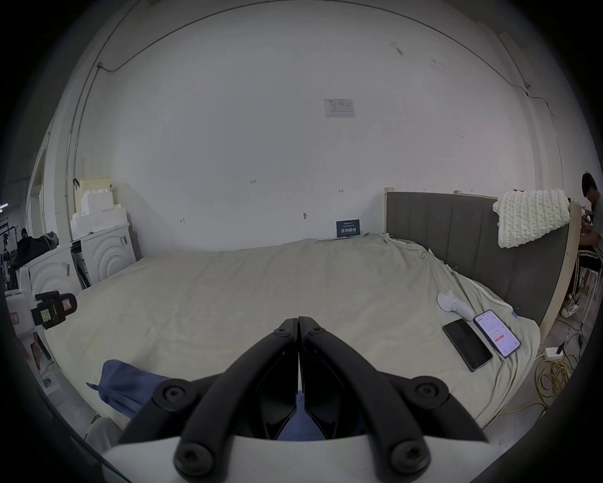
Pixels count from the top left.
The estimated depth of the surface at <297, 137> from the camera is 1.114 metres.
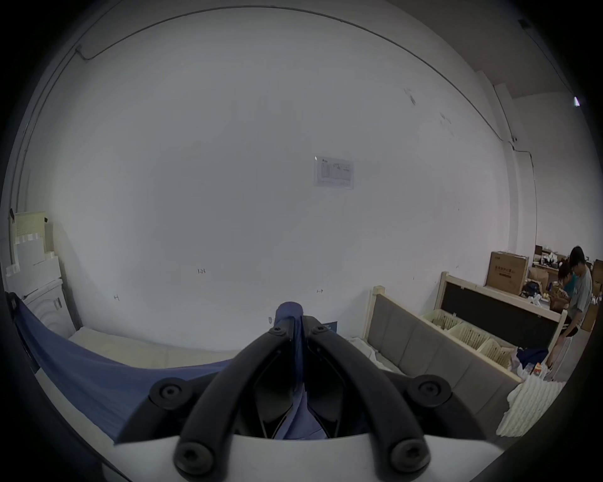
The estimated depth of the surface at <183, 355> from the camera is 0.697 metres.
